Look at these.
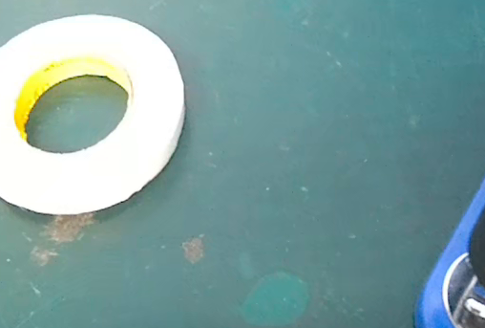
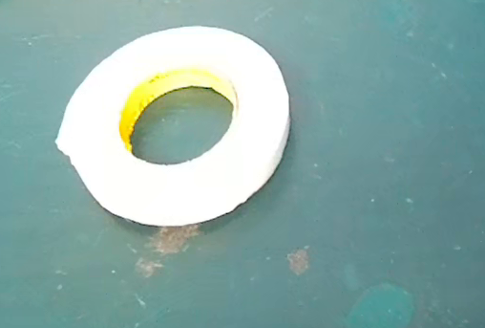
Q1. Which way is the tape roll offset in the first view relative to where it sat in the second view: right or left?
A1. left

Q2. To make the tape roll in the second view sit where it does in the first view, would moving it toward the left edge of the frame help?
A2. yes

